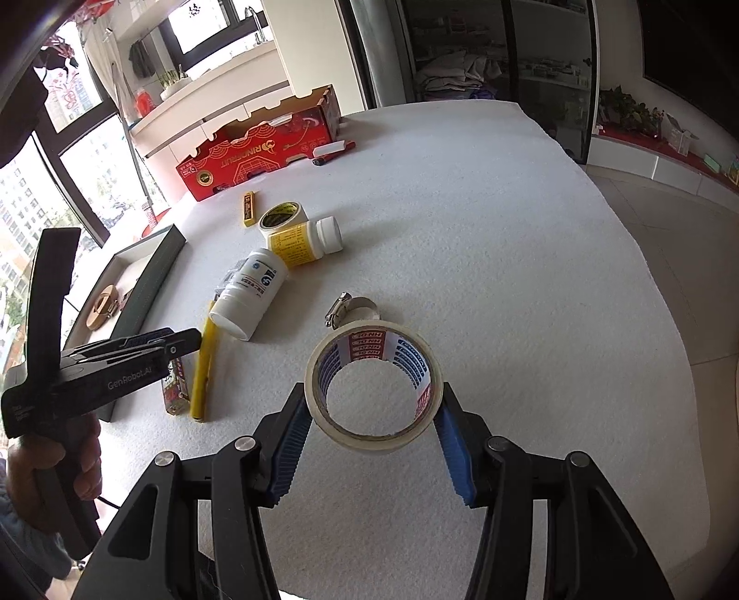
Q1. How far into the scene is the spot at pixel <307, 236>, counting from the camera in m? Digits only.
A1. 0.226

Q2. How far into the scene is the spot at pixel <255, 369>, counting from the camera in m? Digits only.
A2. 0.199

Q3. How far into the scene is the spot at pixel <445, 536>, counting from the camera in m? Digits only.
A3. 0.112

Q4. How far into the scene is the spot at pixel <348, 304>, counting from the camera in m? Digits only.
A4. 0.210

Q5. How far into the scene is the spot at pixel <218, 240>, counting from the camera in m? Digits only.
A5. 0.327

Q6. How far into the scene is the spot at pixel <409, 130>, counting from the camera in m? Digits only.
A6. 0.407

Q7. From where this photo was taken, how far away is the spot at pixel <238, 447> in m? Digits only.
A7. 0.071

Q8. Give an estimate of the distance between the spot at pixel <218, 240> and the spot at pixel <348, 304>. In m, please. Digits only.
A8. 0.238

